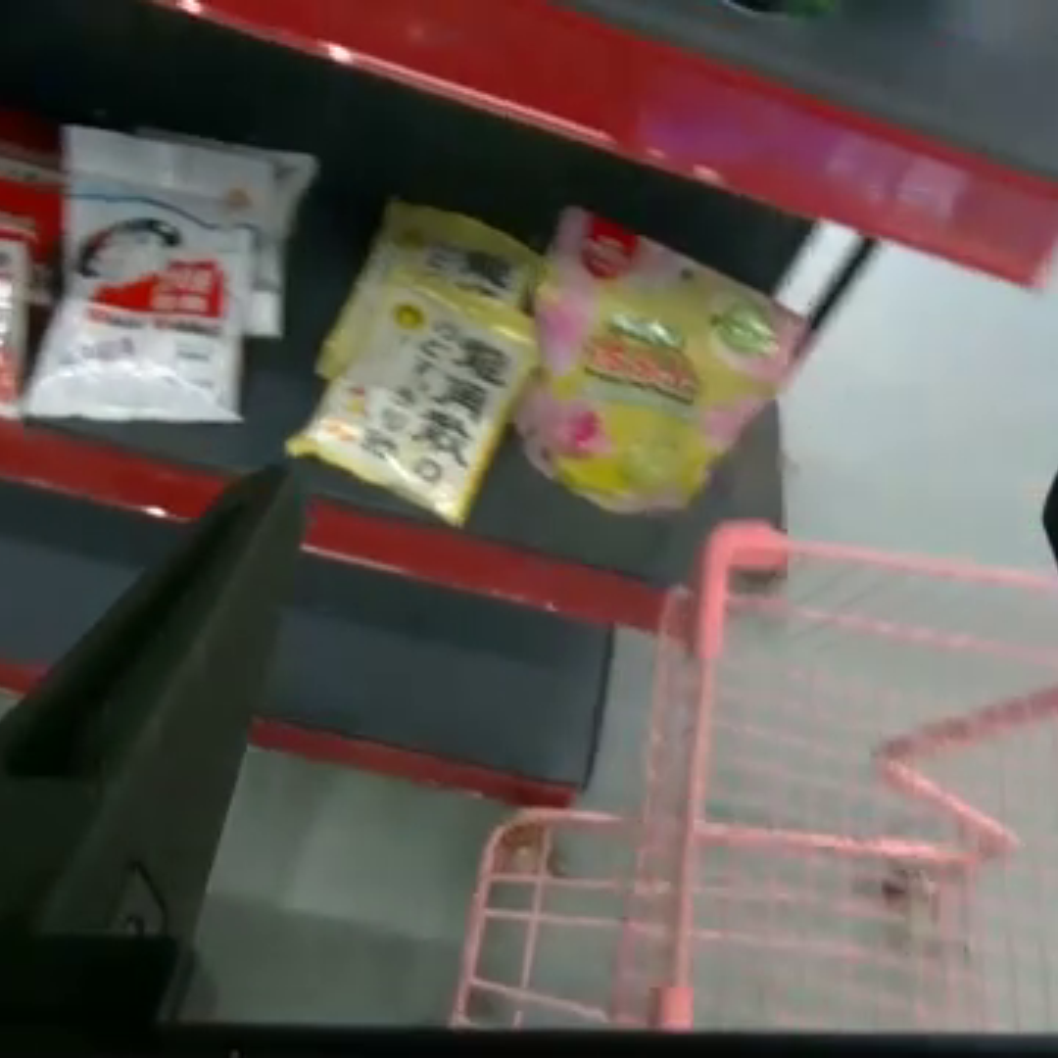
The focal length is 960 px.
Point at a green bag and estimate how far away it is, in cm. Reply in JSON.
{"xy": [645, 368], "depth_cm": 64.3}
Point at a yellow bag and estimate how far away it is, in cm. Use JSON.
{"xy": [430, 383], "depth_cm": 72.1}
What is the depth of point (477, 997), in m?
0.987
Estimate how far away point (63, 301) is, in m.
0.670
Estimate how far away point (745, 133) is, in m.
0.361
